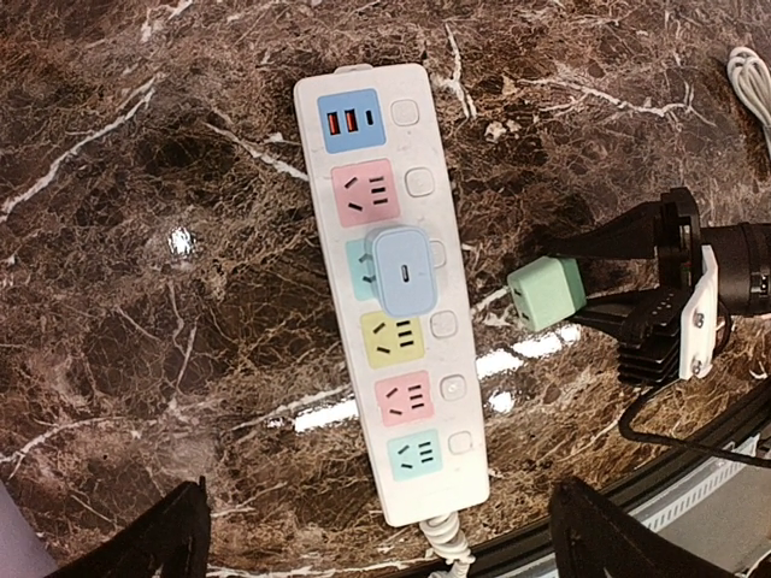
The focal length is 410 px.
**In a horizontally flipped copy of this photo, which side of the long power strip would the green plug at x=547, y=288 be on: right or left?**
left

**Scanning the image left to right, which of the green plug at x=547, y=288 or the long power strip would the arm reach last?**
the green plug

